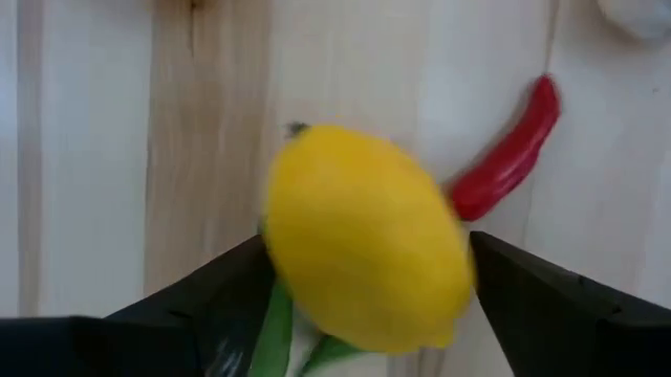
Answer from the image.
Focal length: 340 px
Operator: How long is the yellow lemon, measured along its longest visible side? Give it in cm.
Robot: 5.9 cm
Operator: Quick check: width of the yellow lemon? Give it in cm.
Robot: 4.2 cm
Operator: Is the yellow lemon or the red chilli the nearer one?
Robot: The yellow lemon
